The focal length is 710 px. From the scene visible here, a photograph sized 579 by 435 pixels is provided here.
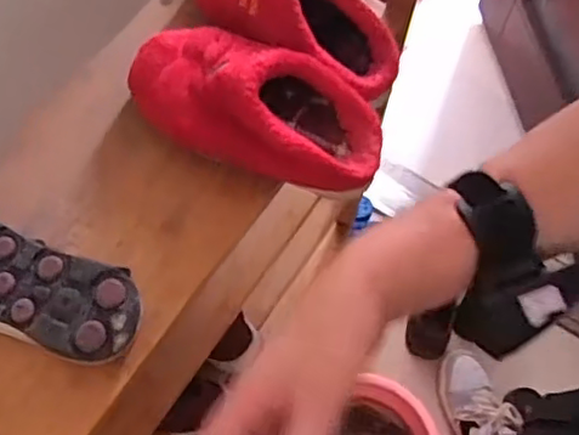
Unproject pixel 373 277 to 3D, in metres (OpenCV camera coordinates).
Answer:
(0.044, 0.032, 0.376)

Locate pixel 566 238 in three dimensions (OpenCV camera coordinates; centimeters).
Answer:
(16.3, 1.2, 42.3)

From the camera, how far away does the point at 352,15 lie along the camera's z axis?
680 mm

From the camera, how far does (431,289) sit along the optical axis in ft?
1.254

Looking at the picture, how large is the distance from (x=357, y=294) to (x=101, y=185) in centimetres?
36.1

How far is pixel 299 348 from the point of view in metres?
0.360

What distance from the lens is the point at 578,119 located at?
405mm

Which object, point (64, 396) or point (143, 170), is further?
point (143, 170)

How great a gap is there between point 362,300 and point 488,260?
0.079m

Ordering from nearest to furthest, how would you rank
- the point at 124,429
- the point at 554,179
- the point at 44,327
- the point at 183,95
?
the point at 554,179 → the point at 44,327 → the point at 183,95 → the point at 124,429

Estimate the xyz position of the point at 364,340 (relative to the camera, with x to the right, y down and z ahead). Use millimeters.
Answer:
(38, 63, 362)

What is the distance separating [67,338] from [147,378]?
0.242m

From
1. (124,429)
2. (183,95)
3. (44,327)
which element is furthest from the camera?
(124,429)

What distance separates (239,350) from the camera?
3.005ft

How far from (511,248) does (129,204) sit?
37.6 cm

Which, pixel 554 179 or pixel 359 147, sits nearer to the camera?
pixel 554 179

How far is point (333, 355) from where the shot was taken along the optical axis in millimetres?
358

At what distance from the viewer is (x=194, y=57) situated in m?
0.654

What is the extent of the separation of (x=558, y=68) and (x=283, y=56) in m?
1.170

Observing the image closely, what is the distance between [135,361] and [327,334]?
0.280 meters

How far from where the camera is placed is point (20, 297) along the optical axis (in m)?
0.574

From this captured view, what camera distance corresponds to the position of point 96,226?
64.0 cm

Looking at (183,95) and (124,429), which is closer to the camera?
(183,95)
